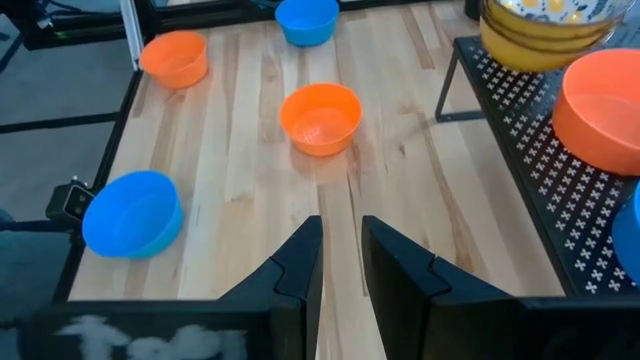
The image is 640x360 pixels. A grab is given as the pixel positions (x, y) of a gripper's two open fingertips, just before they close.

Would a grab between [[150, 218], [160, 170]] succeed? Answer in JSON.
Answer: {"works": true}

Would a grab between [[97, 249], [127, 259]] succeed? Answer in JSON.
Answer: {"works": false, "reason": "off_balance"}

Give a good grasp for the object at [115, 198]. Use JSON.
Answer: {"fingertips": [[153, 210], [181, 181]]}

